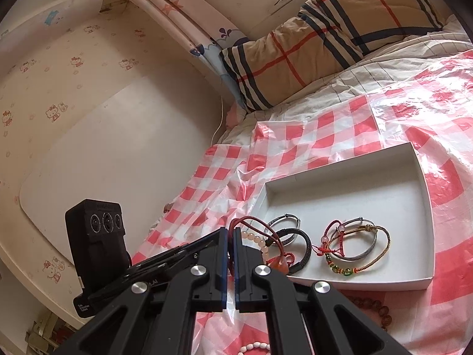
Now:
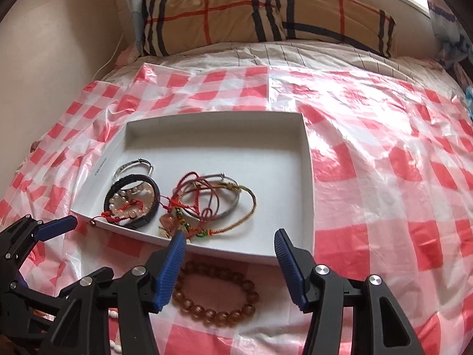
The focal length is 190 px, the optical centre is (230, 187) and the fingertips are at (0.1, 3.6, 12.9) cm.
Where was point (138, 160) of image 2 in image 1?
[284, 215]
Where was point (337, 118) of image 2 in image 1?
[438, 132]
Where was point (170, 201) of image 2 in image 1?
[320, 248]
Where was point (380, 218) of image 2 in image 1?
out of view
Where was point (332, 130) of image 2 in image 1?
[437, 148]
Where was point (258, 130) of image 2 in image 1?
[381, 168]
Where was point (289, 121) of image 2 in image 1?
[403, 152]
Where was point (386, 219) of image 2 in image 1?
out of view
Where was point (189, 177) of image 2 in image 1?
[333, 225]
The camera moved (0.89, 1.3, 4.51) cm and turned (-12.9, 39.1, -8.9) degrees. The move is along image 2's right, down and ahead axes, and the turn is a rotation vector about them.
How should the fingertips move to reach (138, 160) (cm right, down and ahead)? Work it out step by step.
Match in image 1: (284, 215)
Lens distortion: small
With the camera's turn undone = (284, 215) rotated by (12.9, -39.1, 8.9) degrees = (147, 168)
Shift in x = 147 − 138 = 9 px, too small to triangulate
Estimated depth ≈ 26.2 cm
Right of the camera ≈ -13.9 cm
Down from the camera ≈ -4.1 cm
Offset = (right, down, depth) − fingertips = (-13.9, -4.1, 26.2) − (0.1, 3.6, 12.9) = (-14.0, -7.7, 13.3) cm
Between the fingers? no
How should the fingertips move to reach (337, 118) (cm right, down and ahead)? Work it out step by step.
Match in image 1: (438, 132)
Lens distortion: too large to triangulate
Estimated depth ≈ 24.6 cm
Right of the camera ≈ 16.6 cm
Down from the camera ≈ -10.7 cm
Offset = (right, down, depth) − fingertips = (16.6, -10.7, 24.6) − (0.1, 3.6, 12.9) = (16.5, -14.3, 11.7) cm
Between the fingers? no
